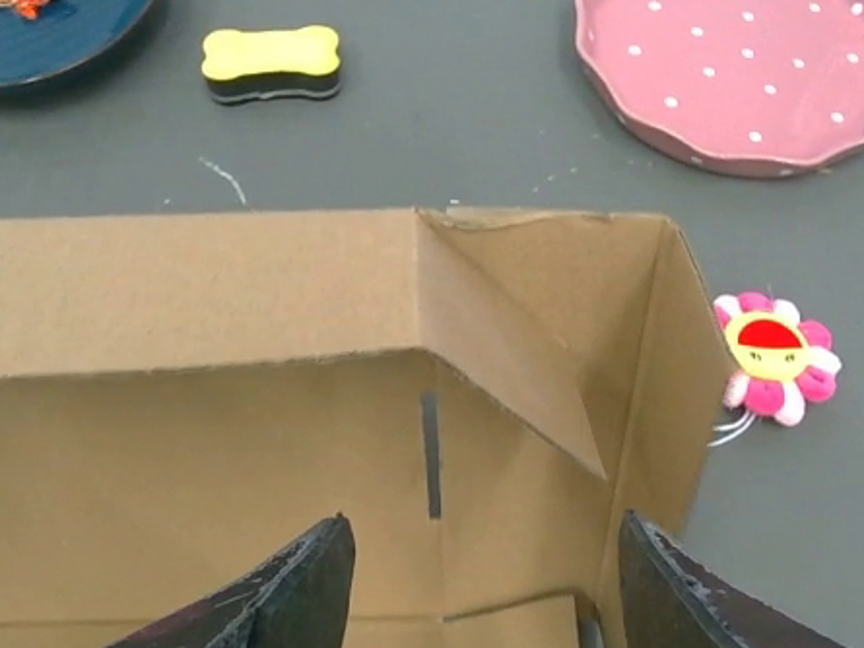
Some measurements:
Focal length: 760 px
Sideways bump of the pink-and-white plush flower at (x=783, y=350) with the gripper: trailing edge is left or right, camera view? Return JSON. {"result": "left"}
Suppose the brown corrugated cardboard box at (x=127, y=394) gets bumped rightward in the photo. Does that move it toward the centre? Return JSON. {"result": "yes"}
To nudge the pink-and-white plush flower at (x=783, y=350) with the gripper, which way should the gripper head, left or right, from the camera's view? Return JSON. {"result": "right"}
